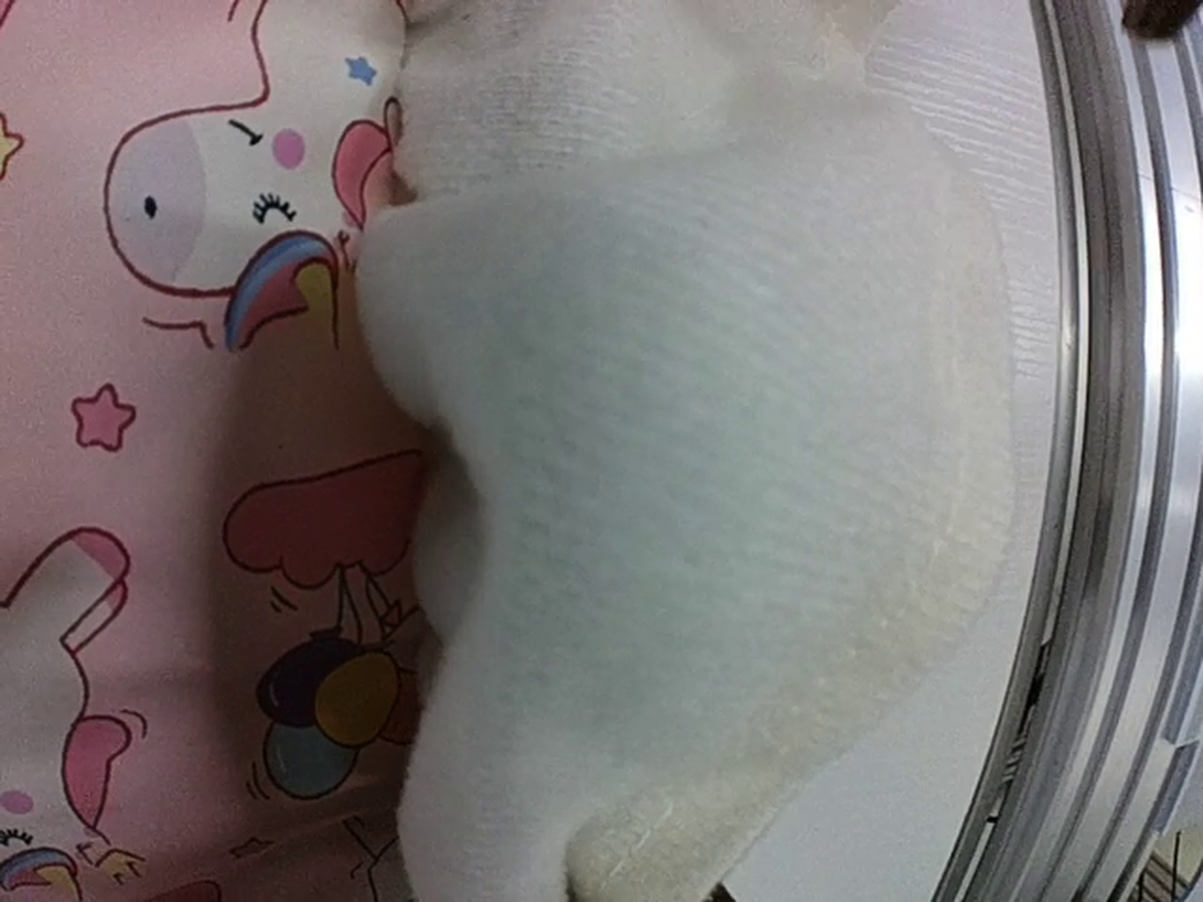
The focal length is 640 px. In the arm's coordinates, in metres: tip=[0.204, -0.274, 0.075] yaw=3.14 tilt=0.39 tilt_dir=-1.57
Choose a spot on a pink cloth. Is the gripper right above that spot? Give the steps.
Pink cloth: pixel (211, 621)
Going straight down, the gripper lands at: (584, 619)
Offset right in the picture ~ -0.042 m
Offset up in the picture ~ 0.034 m
Picture right, in the arm's axes = (cos(yaw), sin(yaw)) = (cos(3.14), sin(3.14)) = (-1.000, 0.002)
Picture up, in the arm's axes = (-sin(yaw), cos(yaw)) = (-0.002, -1.000)
Move = offset right * picture right + offset up * picture up = -0.042 * (-1.000, 0.002) + 0.034 * (-0.002, -1.000) = (0.042, -0.034) m
Target = tip + move = (0.204, -0.274) + (0.042, -0.034) = (0.246, -0.308) m
Length of the move = sqrt(0.042**2 + (-0.034)**2) = 0.054 m
Lined up (within 0.02 m)? 0.054 >= 0.02, so no
